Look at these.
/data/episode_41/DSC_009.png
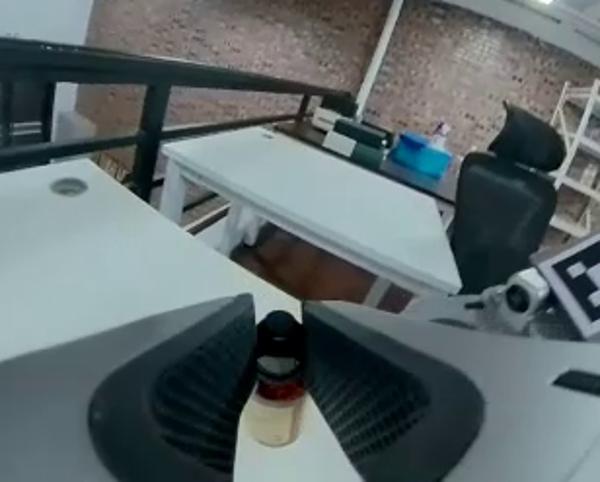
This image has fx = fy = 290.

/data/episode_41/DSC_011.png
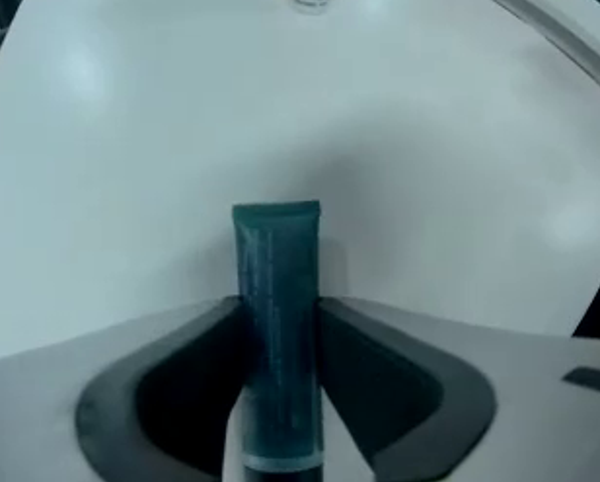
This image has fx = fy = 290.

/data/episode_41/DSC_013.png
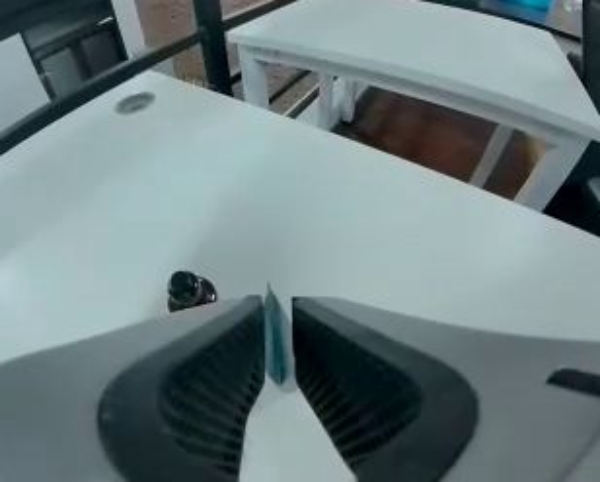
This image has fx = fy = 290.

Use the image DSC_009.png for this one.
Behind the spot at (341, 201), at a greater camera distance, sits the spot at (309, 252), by 50.8 in.
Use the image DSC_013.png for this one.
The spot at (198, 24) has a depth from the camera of 23.2 in.
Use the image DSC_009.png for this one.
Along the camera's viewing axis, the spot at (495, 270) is 35.3 in out.
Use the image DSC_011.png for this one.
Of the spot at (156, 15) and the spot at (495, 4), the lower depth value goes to the spot at (156, 15).
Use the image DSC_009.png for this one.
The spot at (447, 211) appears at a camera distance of 53.2 in.
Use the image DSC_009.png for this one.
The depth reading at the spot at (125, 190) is 19.6 in.
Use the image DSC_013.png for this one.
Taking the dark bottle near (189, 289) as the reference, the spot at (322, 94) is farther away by 41.2 in.
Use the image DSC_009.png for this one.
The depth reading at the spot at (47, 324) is 10.2 in.
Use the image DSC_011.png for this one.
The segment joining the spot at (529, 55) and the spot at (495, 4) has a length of 5.4 in.
